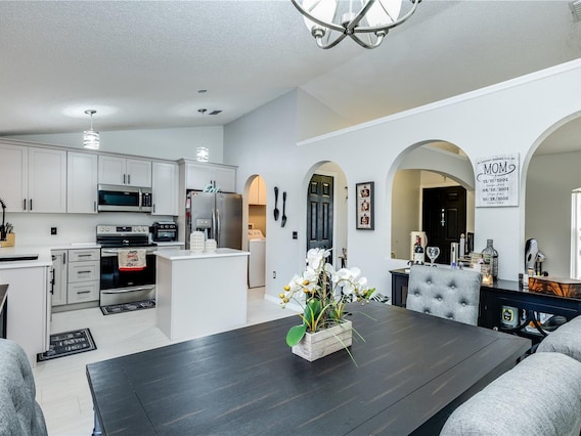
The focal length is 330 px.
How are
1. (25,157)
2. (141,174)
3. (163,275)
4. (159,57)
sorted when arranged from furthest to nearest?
1. (141,174)
2. (25,157)
3. (163,275)
4. (159,57)

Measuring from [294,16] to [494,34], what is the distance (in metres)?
2.08

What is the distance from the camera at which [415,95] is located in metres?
4.68

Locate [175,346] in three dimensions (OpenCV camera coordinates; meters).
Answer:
(-0.51, 0.57, 1.49)

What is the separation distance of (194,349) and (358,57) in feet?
13.0

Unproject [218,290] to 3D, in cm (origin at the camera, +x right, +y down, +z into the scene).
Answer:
(-84, 84, 387)

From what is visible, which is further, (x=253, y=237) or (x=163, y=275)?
(x=253, y=237)

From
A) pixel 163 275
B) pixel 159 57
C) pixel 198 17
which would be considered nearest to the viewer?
pixel 198 17

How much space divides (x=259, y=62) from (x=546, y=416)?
12.9 feet

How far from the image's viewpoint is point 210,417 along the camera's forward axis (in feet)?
3.19

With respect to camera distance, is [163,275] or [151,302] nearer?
[163,275]

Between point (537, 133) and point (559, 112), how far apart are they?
19cm

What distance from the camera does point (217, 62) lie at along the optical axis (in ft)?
11.6

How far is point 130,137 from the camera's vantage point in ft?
19.3

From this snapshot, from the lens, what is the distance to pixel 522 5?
287 cm

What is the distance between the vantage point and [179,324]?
3.58 m

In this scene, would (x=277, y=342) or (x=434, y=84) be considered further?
(x=434, y=84)

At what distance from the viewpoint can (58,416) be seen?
2.32 meters

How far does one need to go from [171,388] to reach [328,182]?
16.3 ft

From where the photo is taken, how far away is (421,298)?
88.1 inches

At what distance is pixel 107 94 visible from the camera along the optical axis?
3.82m

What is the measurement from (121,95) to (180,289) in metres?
2.37

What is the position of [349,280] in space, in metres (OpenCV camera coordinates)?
(0.26, 0.27, 1.43)
